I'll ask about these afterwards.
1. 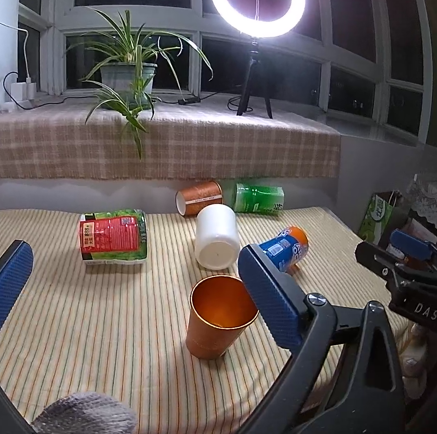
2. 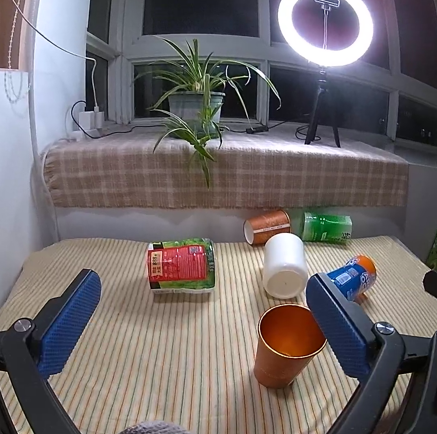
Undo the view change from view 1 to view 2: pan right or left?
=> right
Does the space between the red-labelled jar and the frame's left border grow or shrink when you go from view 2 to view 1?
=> shrink
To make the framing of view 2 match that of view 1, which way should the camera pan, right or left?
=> right
